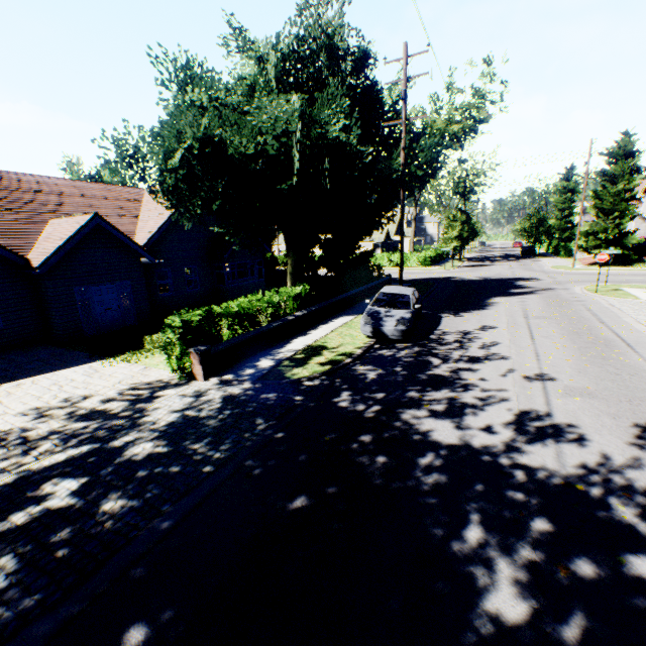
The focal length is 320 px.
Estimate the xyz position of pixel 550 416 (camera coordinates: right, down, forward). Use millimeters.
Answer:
(4792, 1966, 6801)

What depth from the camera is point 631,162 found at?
98.1 ft

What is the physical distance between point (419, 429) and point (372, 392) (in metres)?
1.84

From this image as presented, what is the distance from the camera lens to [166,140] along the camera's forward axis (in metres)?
13.6

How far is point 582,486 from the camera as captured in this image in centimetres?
492

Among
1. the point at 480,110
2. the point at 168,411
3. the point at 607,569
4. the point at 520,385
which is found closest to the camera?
the point at 607,569

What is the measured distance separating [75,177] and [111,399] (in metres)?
85.7

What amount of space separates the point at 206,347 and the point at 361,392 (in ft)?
14.9

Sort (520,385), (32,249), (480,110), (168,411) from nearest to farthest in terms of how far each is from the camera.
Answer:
(168,411) < (520,385) < (32,249) < (480,110)

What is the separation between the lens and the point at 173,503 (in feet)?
16.1

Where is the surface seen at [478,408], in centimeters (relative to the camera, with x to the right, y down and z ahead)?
(349, 191, 722)

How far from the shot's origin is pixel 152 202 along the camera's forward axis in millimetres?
20797

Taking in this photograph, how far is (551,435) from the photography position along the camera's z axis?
6156mm

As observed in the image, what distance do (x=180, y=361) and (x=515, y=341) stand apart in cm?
1120

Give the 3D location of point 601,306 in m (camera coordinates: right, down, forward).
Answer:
(13.92, -0.83, 16.17)

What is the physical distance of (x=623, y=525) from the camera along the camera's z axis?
4238 millimetres

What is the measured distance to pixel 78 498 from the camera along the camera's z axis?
5008 millimetres

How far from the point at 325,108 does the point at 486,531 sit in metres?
14.8

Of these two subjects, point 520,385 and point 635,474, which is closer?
point 635,474

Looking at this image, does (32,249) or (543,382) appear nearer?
(543,382)

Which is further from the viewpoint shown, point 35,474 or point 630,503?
point 35,474

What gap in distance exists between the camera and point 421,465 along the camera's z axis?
5484 mm

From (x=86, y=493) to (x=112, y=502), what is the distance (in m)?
0.57
